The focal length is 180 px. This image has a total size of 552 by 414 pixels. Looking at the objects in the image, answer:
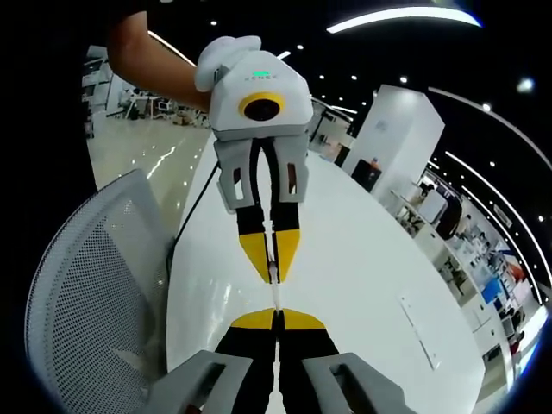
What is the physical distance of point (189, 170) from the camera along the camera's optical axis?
7.959 ft

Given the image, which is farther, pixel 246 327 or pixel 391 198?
pixel 391 198

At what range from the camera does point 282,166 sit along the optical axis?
0.148 m

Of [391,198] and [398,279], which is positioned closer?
[398,279]

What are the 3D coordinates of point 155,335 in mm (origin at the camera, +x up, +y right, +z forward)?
(-174, -185, 199)

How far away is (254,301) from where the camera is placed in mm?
301

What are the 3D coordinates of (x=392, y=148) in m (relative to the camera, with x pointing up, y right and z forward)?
(1.237, 1.944, 2.464)

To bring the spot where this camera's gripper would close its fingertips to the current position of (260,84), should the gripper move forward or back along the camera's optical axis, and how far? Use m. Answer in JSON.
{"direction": "back", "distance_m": 0.033}

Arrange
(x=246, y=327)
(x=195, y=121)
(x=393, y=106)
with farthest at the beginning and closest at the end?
(x=195, y=121), (x=393, y=106), (x=246, y=327)

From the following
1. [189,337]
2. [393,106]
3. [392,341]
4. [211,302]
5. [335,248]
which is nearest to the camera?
[189,337]

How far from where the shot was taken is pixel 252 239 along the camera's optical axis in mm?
161

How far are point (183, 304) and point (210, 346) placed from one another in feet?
0.260

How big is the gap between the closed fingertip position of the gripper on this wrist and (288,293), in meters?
0.230

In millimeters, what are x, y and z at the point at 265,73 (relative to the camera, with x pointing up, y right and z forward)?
(99, -7, 93)

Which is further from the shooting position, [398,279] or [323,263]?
[398,279]

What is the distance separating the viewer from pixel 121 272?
0.604ft

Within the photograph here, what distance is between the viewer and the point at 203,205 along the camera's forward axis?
1.474 ft

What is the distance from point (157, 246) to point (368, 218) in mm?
881

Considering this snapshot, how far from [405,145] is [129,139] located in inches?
200.82

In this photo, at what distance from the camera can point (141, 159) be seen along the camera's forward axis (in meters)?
2.171

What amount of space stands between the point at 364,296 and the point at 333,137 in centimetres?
575.4

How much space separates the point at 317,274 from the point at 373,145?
11.093 feet

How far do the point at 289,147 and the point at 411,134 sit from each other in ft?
10.831

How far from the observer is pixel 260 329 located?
0.271 feet

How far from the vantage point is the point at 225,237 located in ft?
1.297

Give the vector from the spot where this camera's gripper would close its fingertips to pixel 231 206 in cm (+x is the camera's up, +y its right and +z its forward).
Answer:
(6.9, -5.0, 2.9)

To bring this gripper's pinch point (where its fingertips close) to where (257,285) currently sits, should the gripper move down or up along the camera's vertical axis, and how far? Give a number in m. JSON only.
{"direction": "down", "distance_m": 0.062}
